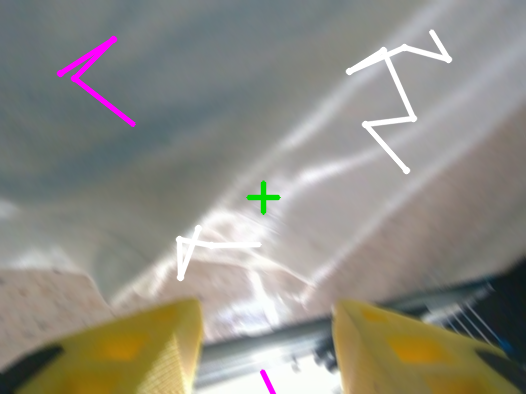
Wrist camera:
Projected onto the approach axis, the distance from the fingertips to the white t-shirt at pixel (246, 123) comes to 4.2 cm.
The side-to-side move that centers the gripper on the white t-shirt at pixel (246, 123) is 0.8 cm left.
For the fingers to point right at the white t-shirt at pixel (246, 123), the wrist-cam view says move up.
